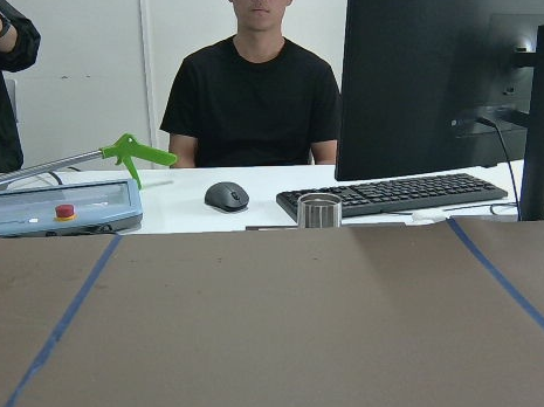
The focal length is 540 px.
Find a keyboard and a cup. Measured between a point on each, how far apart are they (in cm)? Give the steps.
Keyboard: pixel (399, 194), depth ≈ 104.9 cm
Cup: pixel (318, 209), depth ≈ 68.8 cm
Offset in the image plane ≈ 17.9 cm
Depth offset = 104.9 − 68.8 = 36.1 cm
Total distance = √(offset in the image plane² + depth offset²) = √(17.9² + 36.1²) = 40.3 cm
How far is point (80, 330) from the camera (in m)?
0.442
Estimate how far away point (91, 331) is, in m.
0.440
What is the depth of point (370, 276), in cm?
53.0
